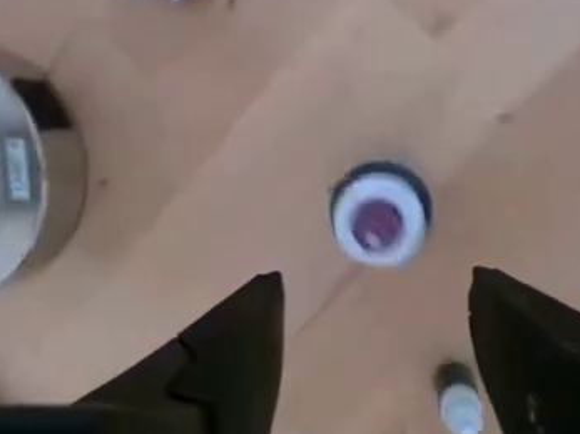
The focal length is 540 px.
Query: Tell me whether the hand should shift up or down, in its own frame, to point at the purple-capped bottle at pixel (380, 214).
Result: down
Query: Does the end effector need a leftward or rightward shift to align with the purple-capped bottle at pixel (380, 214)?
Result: right
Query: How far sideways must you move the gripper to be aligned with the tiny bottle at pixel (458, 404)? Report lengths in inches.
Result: right 2.0 inches
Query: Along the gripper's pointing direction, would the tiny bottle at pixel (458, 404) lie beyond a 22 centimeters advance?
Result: nope
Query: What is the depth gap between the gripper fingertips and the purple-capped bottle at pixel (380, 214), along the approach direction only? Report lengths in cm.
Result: about 13.2 centimeters
